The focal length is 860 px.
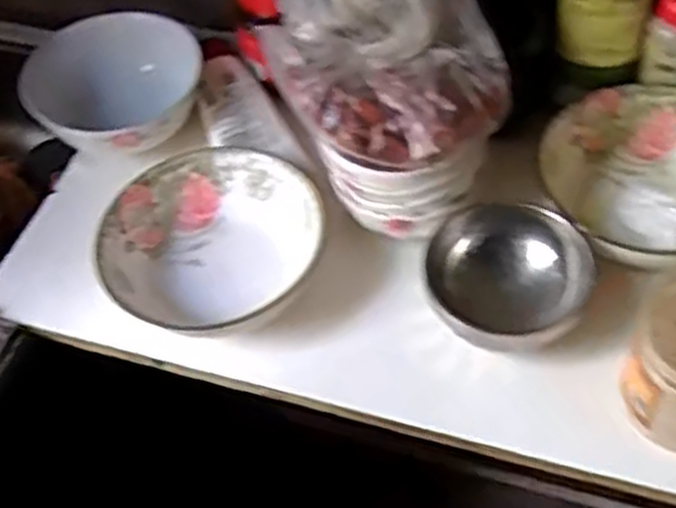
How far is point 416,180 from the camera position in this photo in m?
0.570

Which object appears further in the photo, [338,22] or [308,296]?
[308,296]

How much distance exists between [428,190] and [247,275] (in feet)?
0.525

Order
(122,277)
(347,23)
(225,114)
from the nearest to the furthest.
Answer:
(347,23) < (122,277) < (225,114)

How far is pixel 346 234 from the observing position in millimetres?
658

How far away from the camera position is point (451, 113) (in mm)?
554

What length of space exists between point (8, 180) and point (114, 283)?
38.5cm

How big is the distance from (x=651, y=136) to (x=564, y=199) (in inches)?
3.69

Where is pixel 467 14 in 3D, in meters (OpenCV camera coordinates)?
(0.087, -0.159, 0.577)

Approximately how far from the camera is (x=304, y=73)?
577 mm

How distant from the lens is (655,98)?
27.05 inches

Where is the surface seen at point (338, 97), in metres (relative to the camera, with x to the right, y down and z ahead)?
(0.000, -0.101, 0.560)

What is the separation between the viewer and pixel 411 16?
0.552 m

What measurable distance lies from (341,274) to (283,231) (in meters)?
0.056

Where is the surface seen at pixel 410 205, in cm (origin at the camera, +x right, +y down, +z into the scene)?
(4.9, -3.3, 58.6)

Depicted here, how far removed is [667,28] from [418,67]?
22.8 cm

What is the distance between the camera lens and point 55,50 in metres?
0.769

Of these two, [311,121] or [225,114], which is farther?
[225,114]

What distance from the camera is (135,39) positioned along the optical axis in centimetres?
76.4

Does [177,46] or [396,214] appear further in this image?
[177,46]

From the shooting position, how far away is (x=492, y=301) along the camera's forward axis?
0.600m

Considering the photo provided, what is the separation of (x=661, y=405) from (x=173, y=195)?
39.0 centimetres

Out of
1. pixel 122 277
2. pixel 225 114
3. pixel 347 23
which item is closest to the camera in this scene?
pixel 347 23
